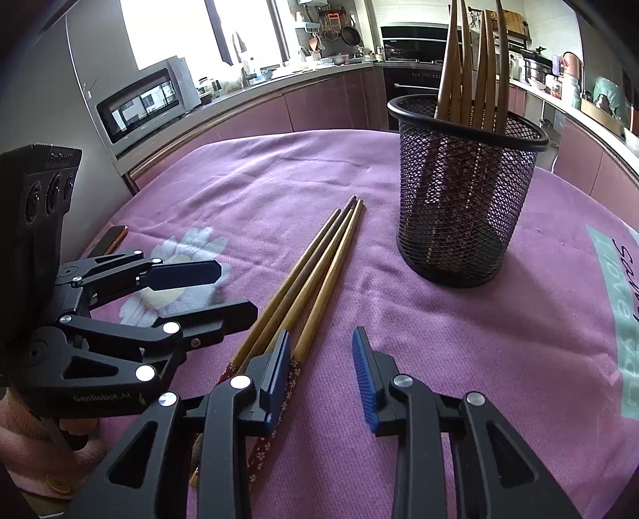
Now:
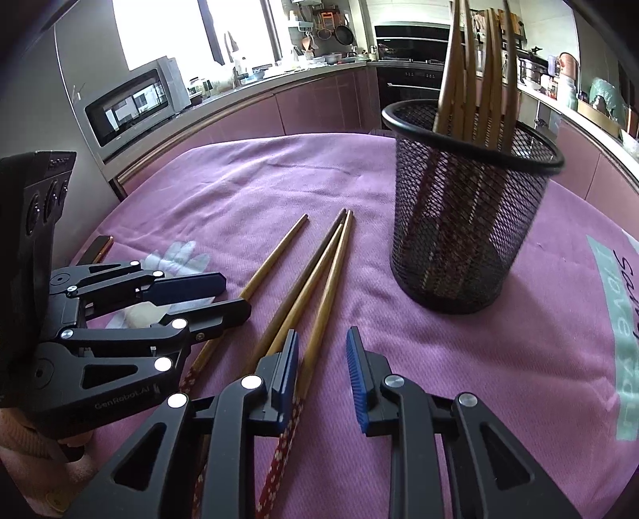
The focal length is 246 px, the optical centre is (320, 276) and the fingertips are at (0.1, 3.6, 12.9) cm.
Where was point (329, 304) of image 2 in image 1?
[334, 278]
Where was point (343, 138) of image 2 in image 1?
[352, 135]
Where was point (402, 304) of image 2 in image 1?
[408, 277]
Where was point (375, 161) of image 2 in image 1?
[383, 155]
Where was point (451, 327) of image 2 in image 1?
[454, 298]
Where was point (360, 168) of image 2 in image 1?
[368, 161]
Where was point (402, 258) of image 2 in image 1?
[407, 235]
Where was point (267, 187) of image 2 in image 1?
[281, 178]
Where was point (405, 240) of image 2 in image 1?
[409, 221]
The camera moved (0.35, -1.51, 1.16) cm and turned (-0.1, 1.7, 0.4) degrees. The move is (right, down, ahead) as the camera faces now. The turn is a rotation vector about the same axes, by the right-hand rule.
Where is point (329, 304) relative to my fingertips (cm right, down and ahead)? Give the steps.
In image 1: (334, 278)
Lens distortion: small
Corrected for the turn = (334, 278) rotated by (0.1, -1.7, -0.4) degrees = (327, 277)
Parallax in y = 277 - 304 = -27 px
Pixels from centre = 277 - 276 = 1 px
Depth = (focal length · move down - pixels from centre · move ahead) / parallax = (246 · (-1.51) - 1 · 1.16) / (-27) = (-371.46 - 1.16) / (-27) = -372.62 / (-27) = 13.8 cm
Right of the camera = (x - centre x) · depth / focal length = (329 - 320) · 13.8 / 246 = 0.5 cm
Down from the camera = (y - centre y) · depth / focal length = (304 - 276) · 13.8 / 246 = 1.6 cm
Offset = (right, down, depth) - fingertips = (0.5, 1.6, 13.8) - (0.1, 3.6, 12.9) = (0.4, -2.0, 0.9) cm
If I closed now, would that point be between the fingertips? maybe
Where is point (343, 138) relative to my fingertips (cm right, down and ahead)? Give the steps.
In image 1: (352, 135)
Lens distortion: too large to triangulate
Depth ≈ 26.3 cm
Right of the camera ≈ 2.7 cm
Down from the camera ≈ -16.6 cm
Offset = (right, down, depth) - fingertips = (2.7, -16.6, 26.3) - (0.1, 3.6, 12.9) = (2.6, -20.2, 13.4) cm
If I closed now, would that point be between the fingertips? no
